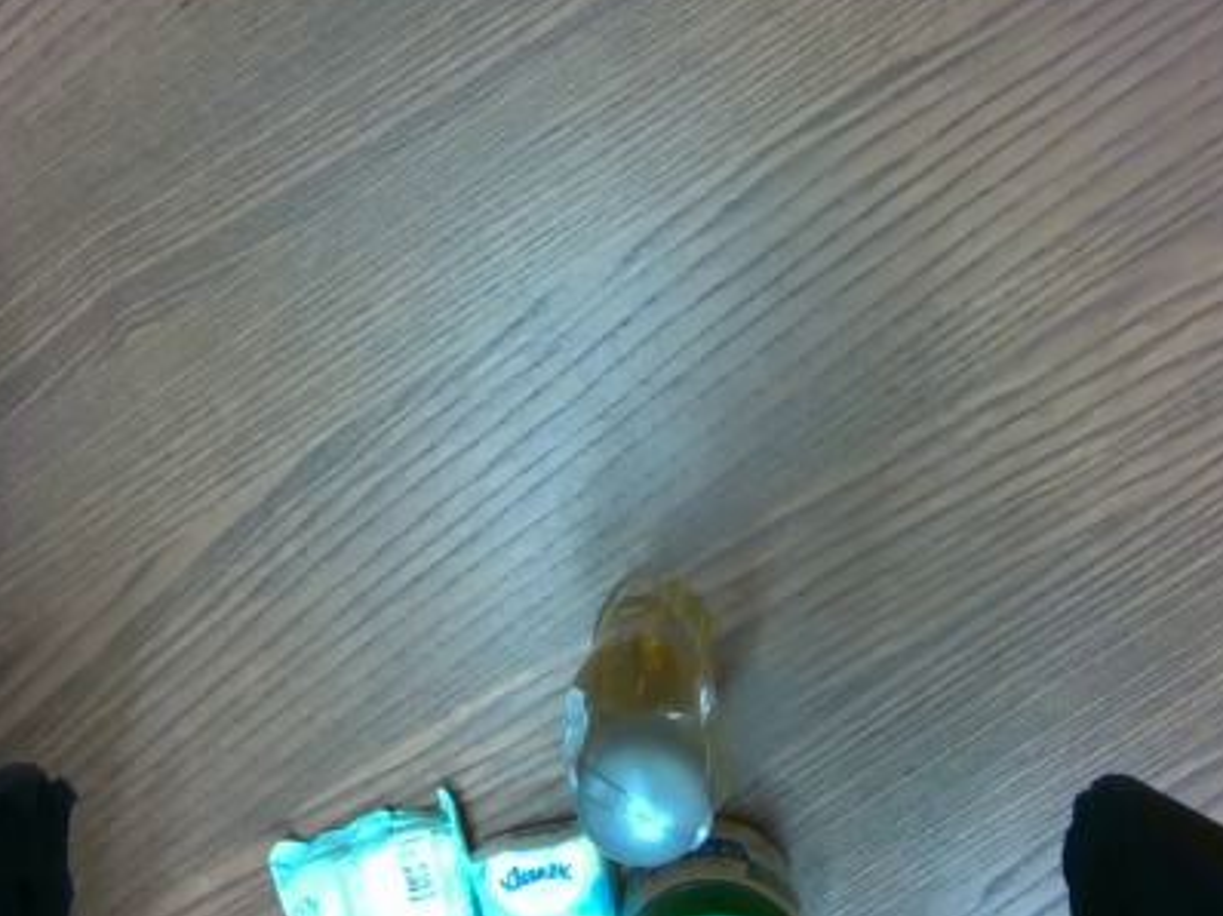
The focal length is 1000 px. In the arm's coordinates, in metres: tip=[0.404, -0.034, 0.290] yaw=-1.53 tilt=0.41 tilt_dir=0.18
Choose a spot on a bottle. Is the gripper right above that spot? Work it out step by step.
Bottle: pixel (646, 754)
Going straight down, the gripper lands at: (641, 532)
Error right in the picture ≈ 0.005 m
Error up in the picture ≈ -0.036 m
Picture right, in the arm's axes = (cos(yaw), sin(yaw)) = (cos(-1.53), sin(-1.53)) = (0.041, -0.999)
Picture up, in the arm's axes = (-sin(yaw), cos(yaw)) = (0.999, 0.041)
Move = error right * picture right + error up * picture up = 0.005 * (0.041, -0.999) + (-0.036) * (0.999, 0.041) = (-0.036, -0.006) m
New position = tip + move = (0.404, -0.034) + (-0.036, -0.006) = (0.368, -0.040) m
Length of the move = sqrt((-0.036)^2 + (-0.006)^2) = 0.036 m
Lined up (within 0.02 m)? 0.036 >= 0.02, so no
